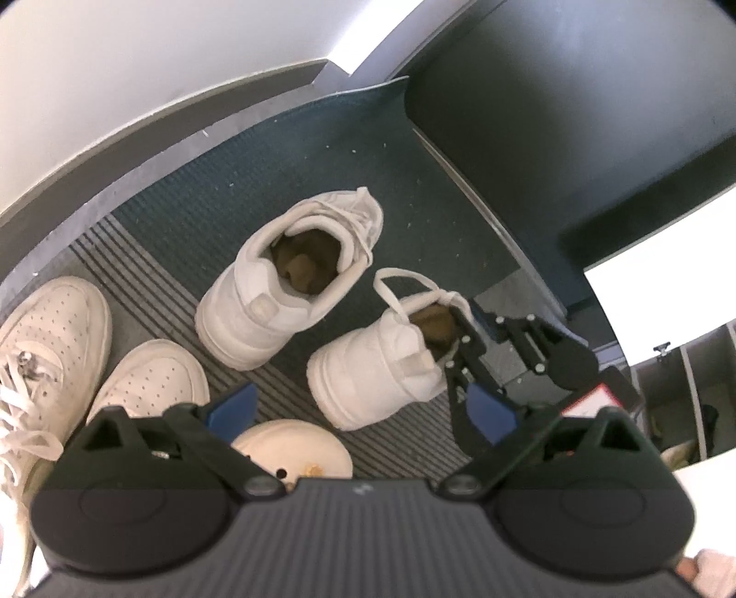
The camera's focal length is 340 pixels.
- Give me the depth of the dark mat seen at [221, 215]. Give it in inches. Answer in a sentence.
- Seen from the camera, the dark mat seen at [221, 215] lies at a depth of 14.1in.
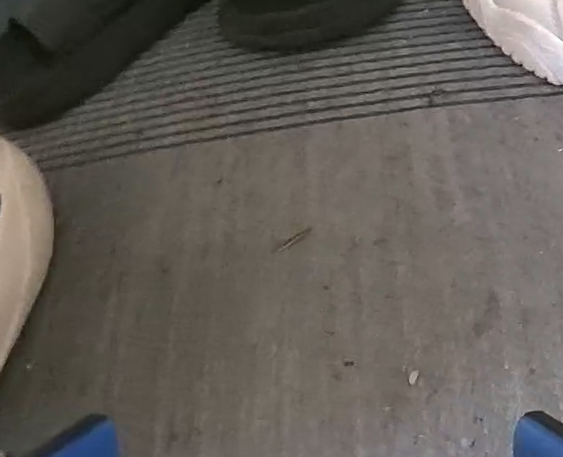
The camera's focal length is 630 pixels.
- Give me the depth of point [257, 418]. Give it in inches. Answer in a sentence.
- Seen from the camera, point [257, 418] lies at a depth of 9.7in.
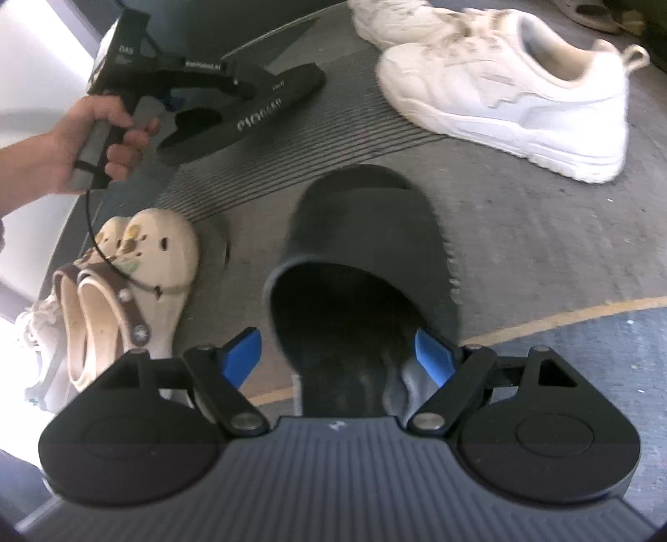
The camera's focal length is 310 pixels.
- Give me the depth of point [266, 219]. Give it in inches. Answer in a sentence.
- Seen from the camera, point [266, 219] lies at a depth of 12.6in.
